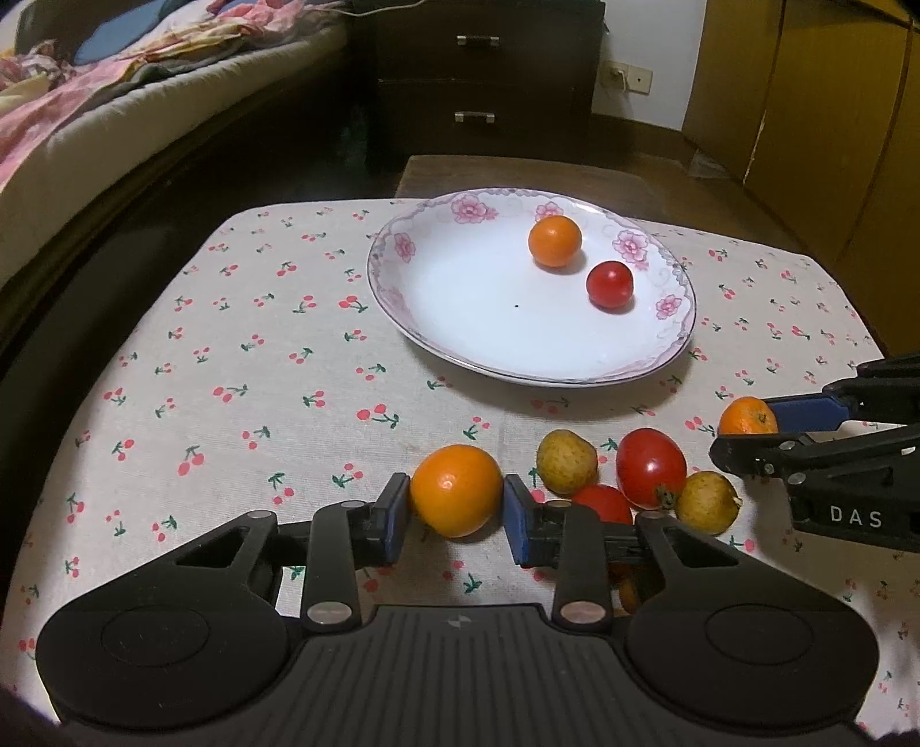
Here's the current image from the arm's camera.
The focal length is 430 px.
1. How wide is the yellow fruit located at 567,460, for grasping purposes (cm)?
Around 2.4 cm across.
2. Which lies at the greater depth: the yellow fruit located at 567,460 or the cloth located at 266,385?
The cloth, it's more distant.
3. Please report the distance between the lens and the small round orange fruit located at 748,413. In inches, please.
Roughly 6.9 in from the viewpoint.
